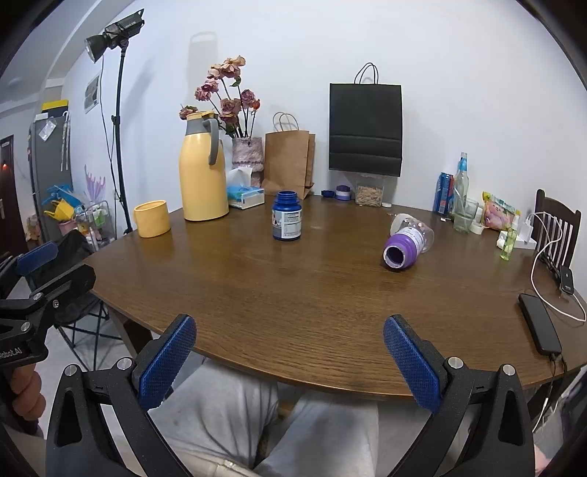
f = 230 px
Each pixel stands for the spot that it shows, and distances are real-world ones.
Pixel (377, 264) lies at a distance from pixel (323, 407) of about 10.8in.
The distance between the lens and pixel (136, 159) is 45.9in.
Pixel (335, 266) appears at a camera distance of 15.6in.
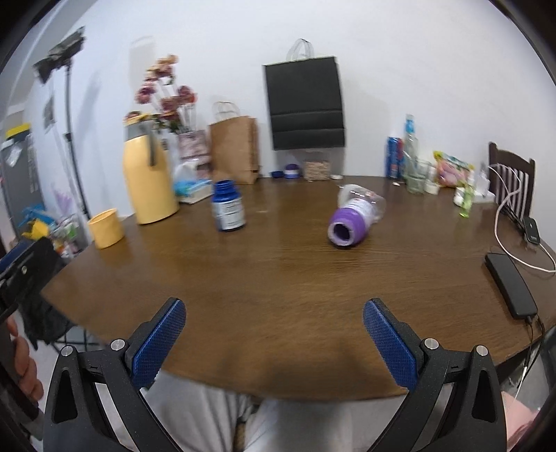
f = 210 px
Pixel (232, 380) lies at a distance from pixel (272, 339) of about 2.5in.
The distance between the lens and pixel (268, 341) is 8.1in.
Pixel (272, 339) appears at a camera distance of 8.2in.
